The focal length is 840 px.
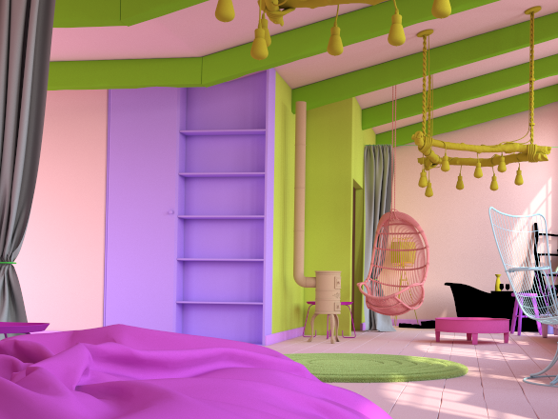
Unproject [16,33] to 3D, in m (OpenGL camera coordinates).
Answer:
(-1.44, 0.97, -4.85)

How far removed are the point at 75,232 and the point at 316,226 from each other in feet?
10.6

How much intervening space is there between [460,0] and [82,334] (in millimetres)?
6249

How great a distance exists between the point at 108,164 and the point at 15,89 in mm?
4828

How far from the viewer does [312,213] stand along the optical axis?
11.3 m

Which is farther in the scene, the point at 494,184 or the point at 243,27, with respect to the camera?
the point at 494,184

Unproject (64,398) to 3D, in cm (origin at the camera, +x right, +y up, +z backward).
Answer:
(-41, -37, -164)

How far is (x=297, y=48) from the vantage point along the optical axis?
27.7 feet

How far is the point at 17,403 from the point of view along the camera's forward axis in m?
1.62

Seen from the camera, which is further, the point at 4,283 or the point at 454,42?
the point at 454,42

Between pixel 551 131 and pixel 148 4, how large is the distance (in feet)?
30.0

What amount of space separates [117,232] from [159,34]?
8.30 ft

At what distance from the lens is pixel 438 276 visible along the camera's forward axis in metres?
14.1

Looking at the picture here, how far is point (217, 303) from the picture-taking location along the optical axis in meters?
9.21

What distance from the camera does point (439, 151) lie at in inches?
561

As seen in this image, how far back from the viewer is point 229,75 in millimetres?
8564

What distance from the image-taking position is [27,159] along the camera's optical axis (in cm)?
491

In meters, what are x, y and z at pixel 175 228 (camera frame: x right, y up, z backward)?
(-1.13, -0.21, -9.38)

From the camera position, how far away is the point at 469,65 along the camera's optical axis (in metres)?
11.3

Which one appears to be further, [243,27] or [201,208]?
[201,208]

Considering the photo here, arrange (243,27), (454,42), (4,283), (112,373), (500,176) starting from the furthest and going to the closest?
(500,176), (454,42), (243,27), (4,283), (112,373)

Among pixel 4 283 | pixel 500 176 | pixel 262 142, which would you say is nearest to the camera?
pixel 4 283

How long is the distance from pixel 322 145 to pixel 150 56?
332 cm
